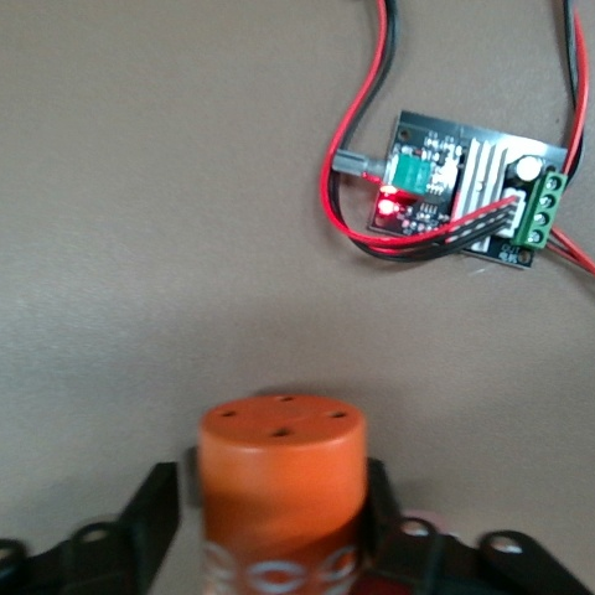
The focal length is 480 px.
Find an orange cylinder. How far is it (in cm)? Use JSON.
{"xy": [284, 482], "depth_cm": 11.5}
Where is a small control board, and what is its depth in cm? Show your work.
Location: (449, 167)
Edges: (386, 168), (555, 211)
Size in pixels = sqrt((555 - 386)**2 + (211 - 168)**2) = 174 px
Real size ~ 4.8 cm
Depth = focal length * real size / size in pixels = 480 * 4.8 / 174 = 13.2 cm
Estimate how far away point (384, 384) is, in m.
0.152
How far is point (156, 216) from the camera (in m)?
0.152
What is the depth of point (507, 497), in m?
0.152
